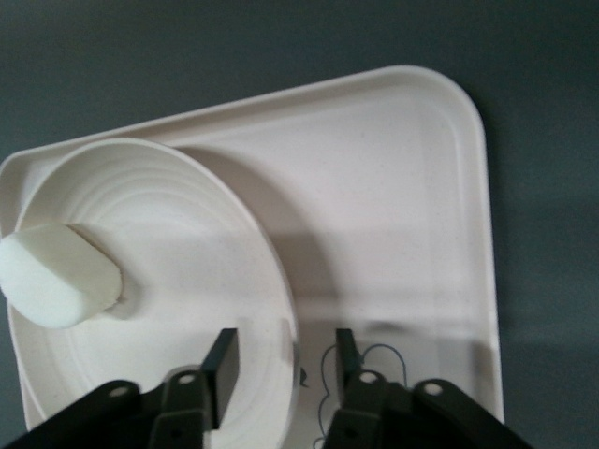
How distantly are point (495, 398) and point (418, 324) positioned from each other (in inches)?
1.65

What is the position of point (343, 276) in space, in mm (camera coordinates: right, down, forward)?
(20, 24, 170)

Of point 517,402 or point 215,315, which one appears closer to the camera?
point 517,402

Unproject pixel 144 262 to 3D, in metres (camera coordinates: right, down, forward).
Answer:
(-0.091, 0.021, 0.208)

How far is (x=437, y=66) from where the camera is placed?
15.2cm

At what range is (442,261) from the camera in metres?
0.154

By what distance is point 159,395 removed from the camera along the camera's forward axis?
0.367 ft

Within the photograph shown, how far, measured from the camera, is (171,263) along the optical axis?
20.3 centimetres

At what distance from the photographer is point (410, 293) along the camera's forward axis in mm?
160

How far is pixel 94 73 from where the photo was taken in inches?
8.54

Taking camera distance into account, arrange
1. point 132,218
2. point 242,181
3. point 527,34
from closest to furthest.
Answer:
point 527,34 → point 242,181 → point 132,218

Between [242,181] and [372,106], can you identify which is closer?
[372,106]

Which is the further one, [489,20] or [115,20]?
[115,20]

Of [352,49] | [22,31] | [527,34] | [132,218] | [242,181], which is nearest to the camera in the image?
[527,34]

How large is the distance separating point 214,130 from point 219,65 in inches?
1.32

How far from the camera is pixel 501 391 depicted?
0.149 m

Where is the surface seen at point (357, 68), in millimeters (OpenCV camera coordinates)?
(25, -71, 164)

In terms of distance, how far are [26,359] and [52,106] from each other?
16.3 cm

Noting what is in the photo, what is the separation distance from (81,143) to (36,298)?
95mm

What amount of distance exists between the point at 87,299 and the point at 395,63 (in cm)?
19.4

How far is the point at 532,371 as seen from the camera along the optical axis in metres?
0.148

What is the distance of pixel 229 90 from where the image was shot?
0.186 meters

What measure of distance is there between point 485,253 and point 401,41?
0.318 feet
